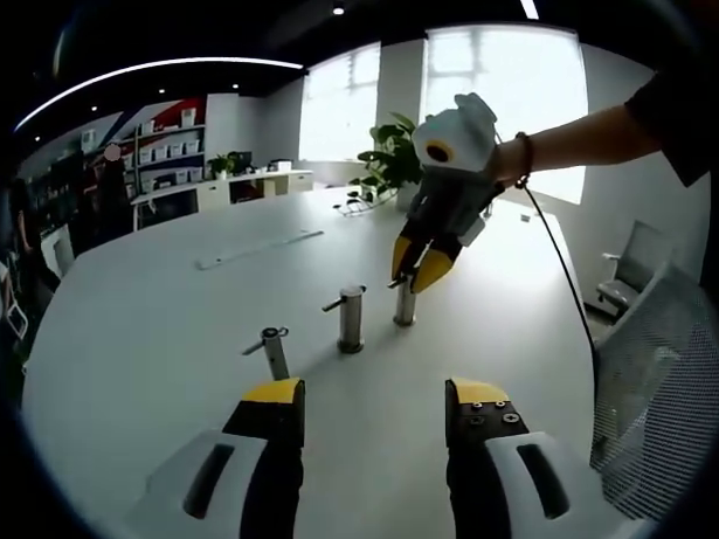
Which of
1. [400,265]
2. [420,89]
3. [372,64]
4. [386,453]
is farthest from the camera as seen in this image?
[372,64]

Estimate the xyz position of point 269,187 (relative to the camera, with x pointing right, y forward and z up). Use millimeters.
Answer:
(-1364, 3424, 1234)

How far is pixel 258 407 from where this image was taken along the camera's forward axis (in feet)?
0.237

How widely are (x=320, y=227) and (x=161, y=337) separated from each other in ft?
1.532

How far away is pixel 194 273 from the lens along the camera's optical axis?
36.8 cm

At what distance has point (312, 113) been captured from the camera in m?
3.805

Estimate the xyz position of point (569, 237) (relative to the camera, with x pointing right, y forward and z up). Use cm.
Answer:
(192.3, 164.9, 30.2)

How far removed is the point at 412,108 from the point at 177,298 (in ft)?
9.782

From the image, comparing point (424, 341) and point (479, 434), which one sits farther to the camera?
point (424, 341)

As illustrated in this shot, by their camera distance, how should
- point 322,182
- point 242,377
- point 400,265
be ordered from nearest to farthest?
1. point 242,377
2. point 400,265
3. point 322,182

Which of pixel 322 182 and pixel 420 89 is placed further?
pixel 322 182

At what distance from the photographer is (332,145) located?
3.682m

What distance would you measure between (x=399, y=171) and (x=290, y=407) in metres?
0.803

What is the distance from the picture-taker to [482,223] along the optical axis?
21.3 cm

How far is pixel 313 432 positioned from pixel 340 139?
400.4 centimetres

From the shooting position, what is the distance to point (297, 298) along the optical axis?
1.047 feet

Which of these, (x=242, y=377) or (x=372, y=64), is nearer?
(x=242, y=377)

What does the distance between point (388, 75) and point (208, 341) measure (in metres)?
3.412

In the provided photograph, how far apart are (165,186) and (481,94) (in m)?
5.393

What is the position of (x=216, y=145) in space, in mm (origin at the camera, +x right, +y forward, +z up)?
(-3116, 4227, 2684)

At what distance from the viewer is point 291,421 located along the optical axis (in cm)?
6.7

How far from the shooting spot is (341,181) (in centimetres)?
368.0

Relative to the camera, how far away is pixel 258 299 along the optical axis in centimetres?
30.9
